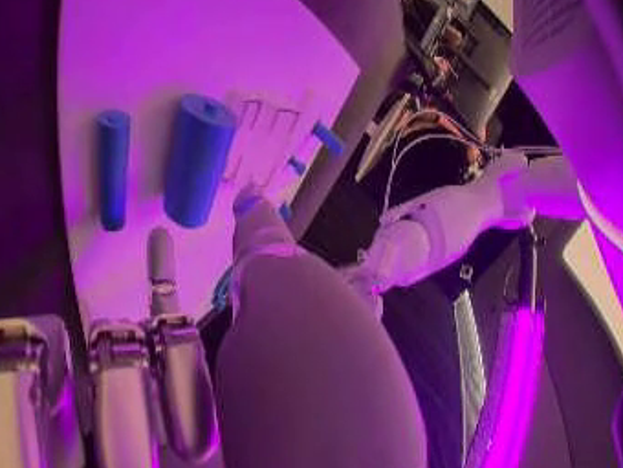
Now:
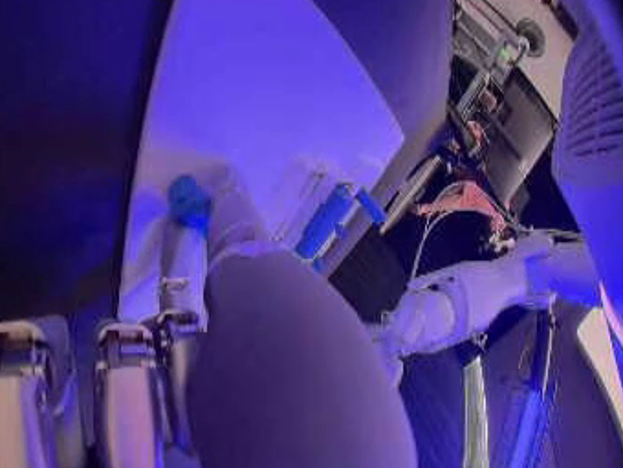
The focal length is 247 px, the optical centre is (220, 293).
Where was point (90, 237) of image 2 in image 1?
[30, 196]
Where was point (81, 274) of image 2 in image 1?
[28, 236]
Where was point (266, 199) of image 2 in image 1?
hidden
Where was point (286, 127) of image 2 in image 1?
[214, 58]
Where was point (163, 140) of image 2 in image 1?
[83, 87]
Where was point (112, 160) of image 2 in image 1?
[38, 116]
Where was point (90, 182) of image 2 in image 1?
[21, 140]
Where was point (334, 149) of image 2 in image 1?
[277, 80]
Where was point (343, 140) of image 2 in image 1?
[285, 70]
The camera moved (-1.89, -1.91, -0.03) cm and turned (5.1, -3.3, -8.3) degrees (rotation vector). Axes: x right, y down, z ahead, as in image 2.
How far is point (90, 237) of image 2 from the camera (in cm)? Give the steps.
In image 1: (30, 196)
Lens distortion: too large to triangulate
Estimated depth: about 9.7 cm
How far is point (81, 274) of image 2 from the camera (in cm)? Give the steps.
In image 1: (28, 236)
Lens distortion: too large to triangulate
Estimated depth: about 10.7 cm
